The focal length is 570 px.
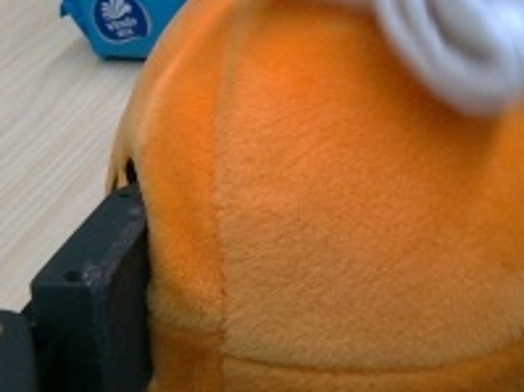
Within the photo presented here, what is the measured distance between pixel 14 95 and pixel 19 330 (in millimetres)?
294

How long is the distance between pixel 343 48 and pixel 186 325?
0.137 ft

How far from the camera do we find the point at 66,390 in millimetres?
70

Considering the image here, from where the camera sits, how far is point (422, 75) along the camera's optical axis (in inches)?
2.77

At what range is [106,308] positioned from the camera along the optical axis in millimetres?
68

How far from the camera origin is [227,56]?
79 millimetres

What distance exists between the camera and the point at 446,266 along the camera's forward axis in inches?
2.76

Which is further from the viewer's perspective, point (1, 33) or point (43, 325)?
point (1, 33)

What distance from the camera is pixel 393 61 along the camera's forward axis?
0.236 ft

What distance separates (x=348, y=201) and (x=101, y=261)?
31 millimetres

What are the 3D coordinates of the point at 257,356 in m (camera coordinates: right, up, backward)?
(0.000, -0.020, -0.070)

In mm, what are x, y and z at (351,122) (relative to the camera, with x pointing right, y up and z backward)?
(12, 9, -72)

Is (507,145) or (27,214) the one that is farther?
(27,214)

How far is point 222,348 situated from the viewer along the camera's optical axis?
0.072 metres

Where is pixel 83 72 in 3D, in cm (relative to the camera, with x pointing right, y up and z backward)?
(-10.2, 7.1, -33.2)

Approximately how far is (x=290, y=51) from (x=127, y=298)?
0.038 meters

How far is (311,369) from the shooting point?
0.226 ft

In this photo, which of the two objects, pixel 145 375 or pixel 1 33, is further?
pixel 1 33

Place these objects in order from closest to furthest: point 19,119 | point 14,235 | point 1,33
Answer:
point 14,235
point 19,119
point 1,33

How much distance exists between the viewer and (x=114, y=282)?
0.229 feet

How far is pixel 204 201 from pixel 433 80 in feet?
0.108

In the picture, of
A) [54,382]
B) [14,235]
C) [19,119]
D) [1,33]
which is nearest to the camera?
[54,382]
